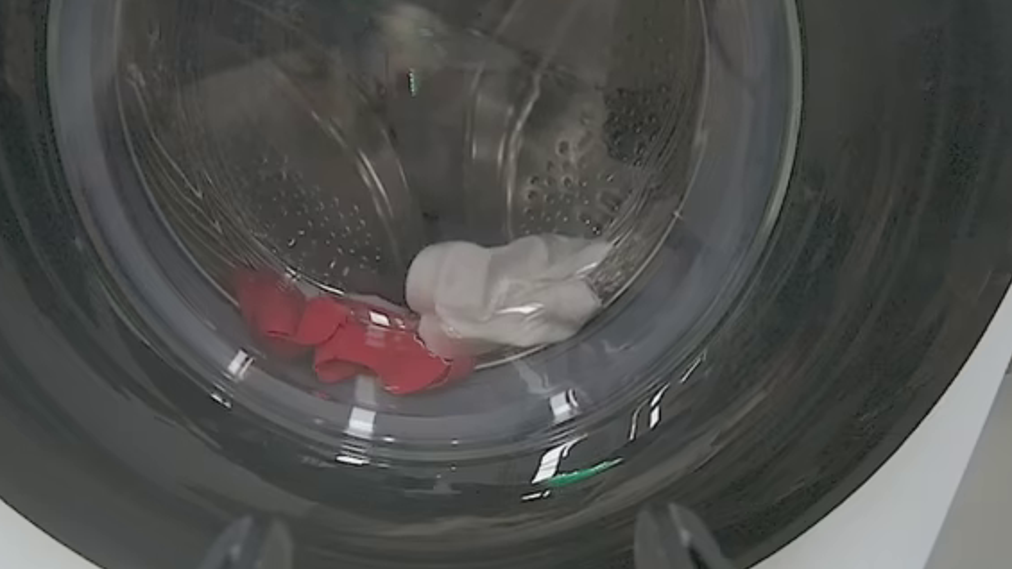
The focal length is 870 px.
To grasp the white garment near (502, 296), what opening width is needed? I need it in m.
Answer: 0.054
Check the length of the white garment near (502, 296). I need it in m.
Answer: 0.097
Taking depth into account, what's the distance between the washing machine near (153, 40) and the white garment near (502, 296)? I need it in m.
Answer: 0.207
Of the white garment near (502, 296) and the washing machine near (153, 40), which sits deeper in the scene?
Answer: white garment
